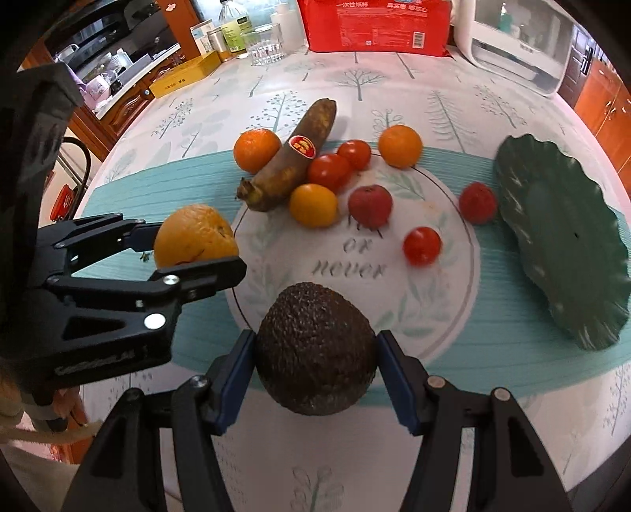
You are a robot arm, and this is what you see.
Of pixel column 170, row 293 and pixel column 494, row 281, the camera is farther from pixel column 494, row 281.
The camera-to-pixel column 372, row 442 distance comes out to 12.7 centimeters.
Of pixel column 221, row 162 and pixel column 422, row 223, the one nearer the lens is pixel column 422, row 223.
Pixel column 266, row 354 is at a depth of 9.9 centimeters.
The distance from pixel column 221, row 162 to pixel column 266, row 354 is 22.8 centimeters.
